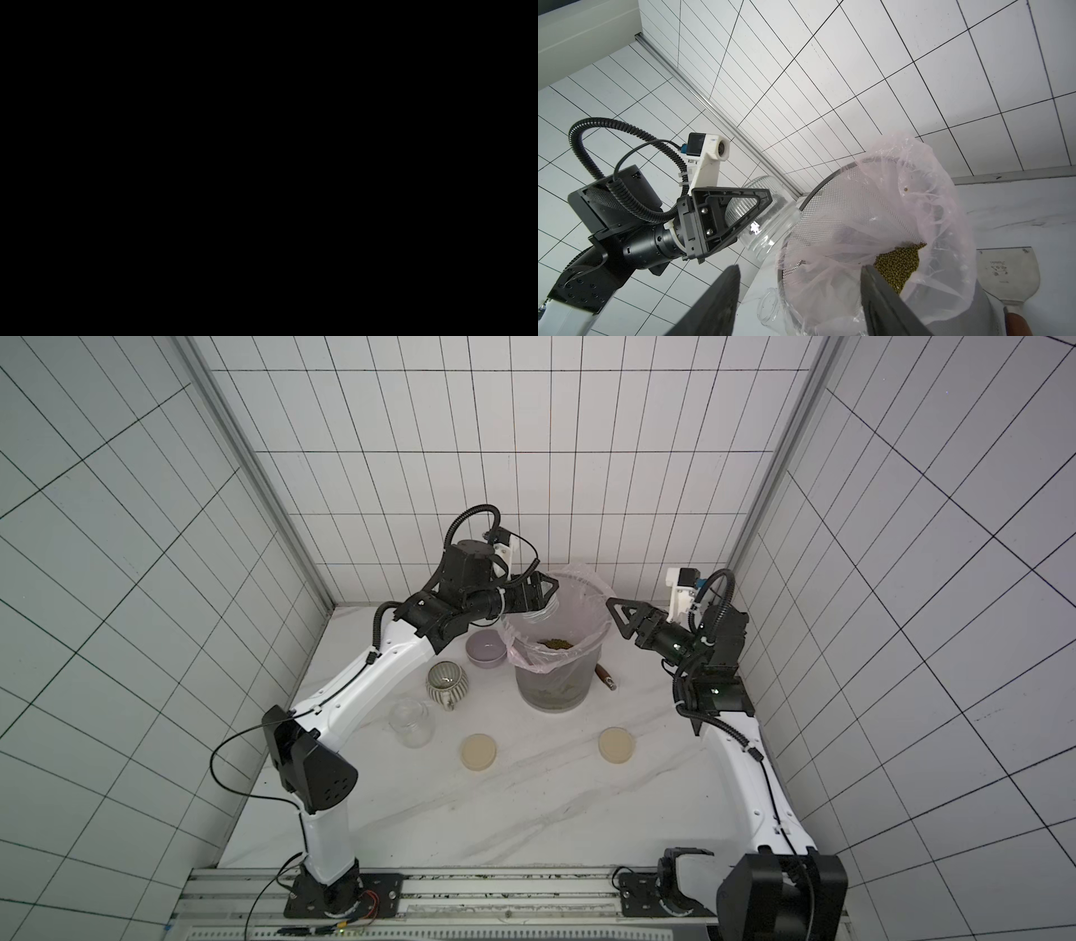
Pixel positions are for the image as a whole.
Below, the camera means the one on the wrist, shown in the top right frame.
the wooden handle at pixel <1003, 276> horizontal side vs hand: right
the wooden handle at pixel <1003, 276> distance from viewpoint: 31.0 cm
